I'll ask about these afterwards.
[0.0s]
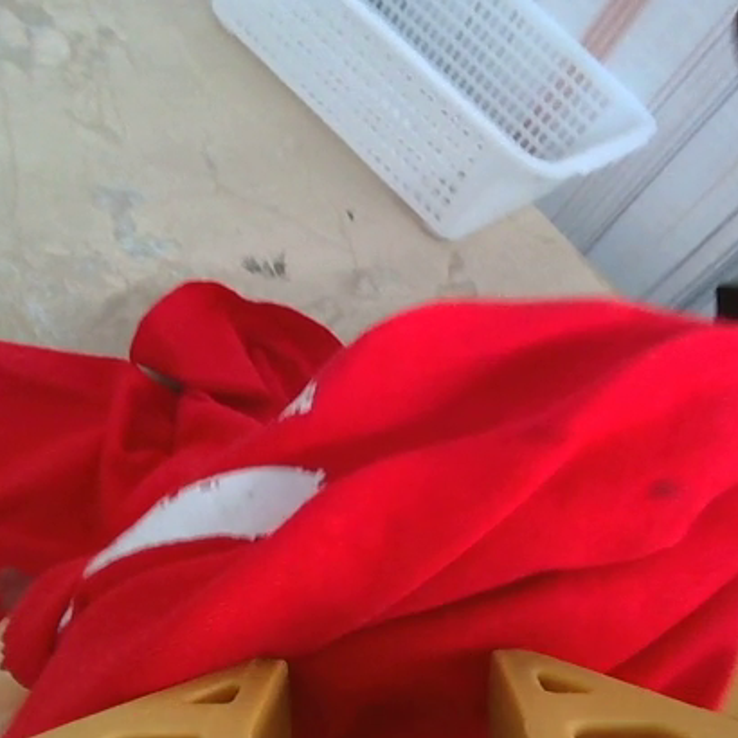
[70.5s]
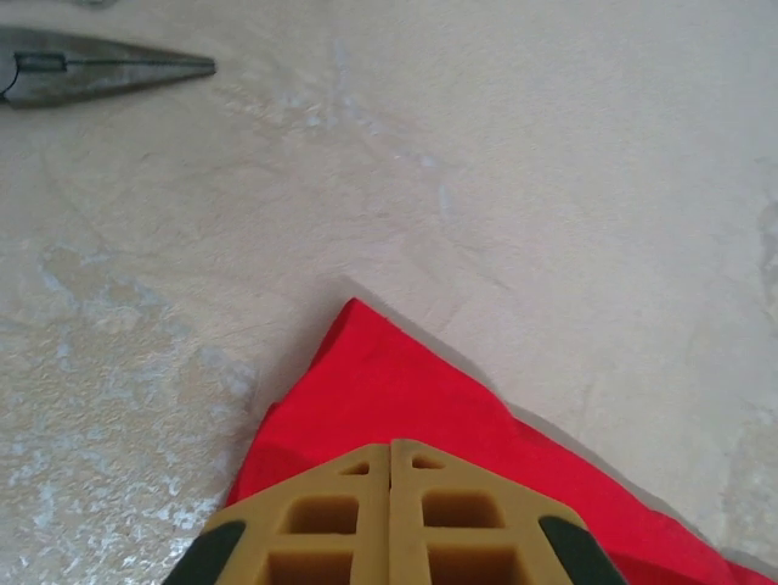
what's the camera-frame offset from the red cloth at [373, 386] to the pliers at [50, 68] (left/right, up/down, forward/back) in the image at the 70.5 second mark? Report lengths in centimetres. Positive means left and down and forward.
[8.5, -9.3, -4.2]

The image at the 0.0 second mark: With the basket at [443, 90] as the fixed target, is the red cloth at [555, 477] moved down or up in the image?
up

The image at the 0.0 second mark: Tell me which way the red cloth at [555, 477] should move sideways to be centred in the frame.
left

